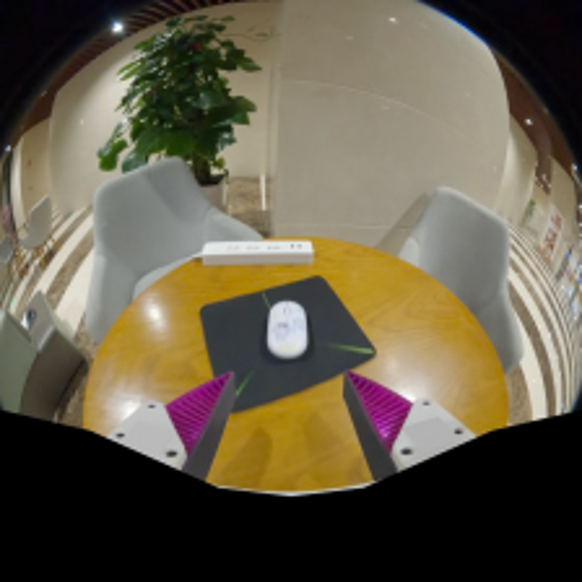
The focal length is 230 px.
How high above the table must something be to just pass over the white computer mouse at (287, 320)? ~29 mm
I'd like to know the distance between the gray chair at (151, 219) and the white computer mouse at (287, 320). ~849 mm
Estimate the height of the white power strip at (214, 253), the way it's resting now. ~30 mm
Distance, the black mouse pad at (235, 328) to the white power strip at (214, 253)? ~180 mm
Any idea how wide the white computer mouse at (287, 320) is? ~53 mm
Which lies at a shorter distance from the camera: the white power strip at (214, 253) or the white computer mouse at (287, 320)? the white computer mouse
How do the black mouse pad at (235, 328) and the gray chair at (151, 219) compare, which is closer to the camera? the black mouse pad
